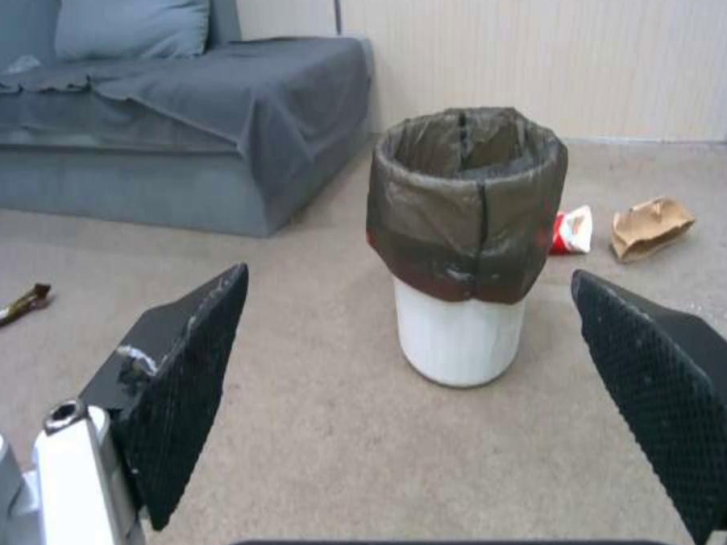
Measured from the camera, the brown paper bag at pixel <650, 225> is 33.1 in away.
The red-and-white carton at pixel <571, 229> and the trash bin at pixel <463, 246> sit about 19.6 in from each other.
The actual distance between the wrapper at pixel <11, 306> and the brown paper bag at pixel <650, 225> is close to 54.9 in.
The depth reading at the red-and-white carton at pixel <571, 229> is 33.6 in.
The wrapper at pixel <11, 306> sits 33.4 in from the camera.
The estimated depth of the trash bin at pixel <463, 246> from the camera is 19.1 in.
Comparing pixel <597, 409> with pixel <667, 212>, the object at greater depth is pixel <667, 212>.
